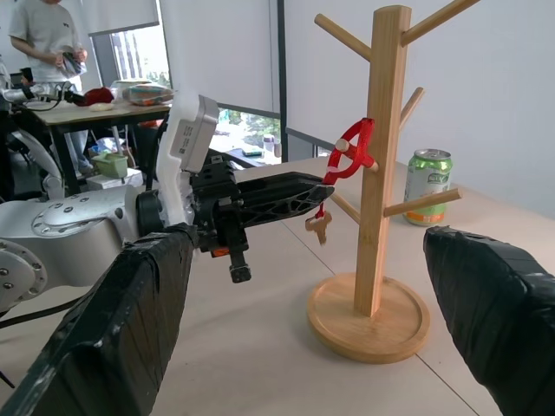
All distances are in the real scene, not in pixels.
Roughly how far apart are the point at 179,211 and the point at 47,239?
0.083 m

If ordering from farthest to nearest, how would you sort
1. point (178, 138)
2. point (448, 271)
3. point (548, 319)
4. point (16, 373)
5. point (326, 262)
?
point (326, 262), point (16, 373), point (178, 138), point (448, 271), point (548, 319)

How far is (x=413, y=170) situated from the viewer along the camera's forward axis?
0.544 metres

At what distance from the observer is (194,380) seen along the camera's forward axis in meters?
0.299

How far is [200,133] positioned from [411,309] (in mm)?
278

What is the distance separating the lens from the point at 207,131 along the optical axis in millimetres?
230

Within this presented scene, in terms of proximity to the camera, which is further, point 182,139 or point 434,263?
point 182,139

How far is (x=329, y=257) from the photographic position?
1.530 feet

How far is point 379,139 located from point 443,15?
9.8 centimetres

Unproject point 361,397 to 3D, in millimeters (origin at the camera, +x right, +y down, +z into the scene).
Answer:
(74, 158, 280)

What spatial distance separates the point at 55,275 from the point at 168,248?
0.190 meters

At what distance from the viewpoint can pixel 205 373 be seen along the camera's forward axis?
0.304 m

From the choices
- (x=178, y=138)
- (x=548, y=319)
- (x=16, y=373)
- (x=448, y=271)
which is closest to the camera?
(x=548, y=319)

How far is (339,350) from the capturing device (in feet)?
1.038

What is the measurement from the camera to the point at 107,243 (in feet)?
0.728

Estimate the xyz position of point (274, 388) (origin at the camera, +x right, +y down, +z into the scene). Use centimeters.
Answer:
(0.2, 15.6, 29.0)

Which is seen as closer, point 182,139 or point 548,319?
point 548,319

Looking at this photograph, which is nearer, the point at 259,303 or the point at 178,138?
the point at 178,138

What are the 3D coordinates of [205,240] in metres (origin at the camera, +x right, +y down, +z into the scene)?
(-0.047, 0.023, 0.239)

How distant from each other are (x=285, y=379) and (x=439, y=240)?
252 millimetres

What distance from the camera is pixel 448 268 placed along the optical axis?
0.287 feet

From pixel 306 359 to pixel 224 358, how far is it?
0.254 ft

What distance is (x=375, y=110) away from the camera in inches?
11.01
